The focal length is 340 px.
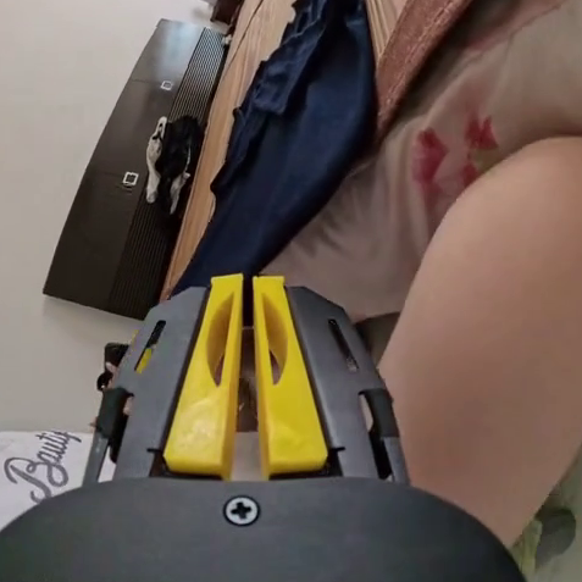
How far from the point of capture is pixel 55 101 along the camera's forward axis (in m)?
1.850

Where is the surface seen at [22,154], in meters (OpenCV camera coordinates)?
(-1.781, -0.862, 1.728)

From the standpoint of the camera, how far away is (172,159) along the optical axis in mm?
1580

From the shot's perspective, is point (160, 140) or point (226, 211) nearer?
point (226, 211)

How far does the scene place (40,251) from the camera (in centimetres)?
175.1

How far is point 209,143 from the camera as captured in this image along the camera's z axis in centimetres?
142.1

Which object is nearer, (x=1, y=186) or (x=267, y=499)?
(x=267, y=499)

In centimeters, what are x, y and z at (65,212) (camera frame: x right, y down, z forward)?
(-141.8, -45.9, 184.0)

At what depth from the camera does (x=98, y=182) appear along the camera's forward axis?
190.8 cm

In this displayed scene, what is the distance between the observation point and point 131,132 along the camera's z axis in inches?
79.74

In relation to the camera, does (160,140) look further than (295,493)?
Yes

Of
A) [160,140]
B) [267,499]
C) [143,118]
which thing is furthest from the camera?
[143,118]

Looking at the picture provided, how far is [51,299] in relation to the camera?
1756 mm

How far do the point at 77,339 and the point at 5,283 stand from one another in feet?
1.877

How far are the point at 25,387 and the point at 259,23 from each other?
222.7 cm

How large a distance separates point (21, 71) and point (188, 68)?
1355 mm

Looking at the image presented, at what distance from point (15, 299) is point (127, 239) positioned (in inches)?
31.56

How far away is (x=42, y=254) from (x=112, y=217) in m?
0.509

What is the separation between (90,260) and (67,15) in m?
2.253

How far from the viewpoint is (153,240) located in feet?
6.507

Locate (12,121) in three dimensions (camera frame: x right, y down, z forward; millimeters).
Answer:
(-1927, -1127, 1700)

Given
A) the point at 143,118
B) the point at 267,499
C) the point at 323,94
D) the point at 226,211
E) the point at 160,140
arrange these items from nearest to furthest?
1. the point at 267,499
2. the point at 323,94
3. the point at 226,211
4. the point at 160,140
5. the point at 143,118

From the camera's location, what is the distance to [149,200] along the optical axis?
6.087 feet
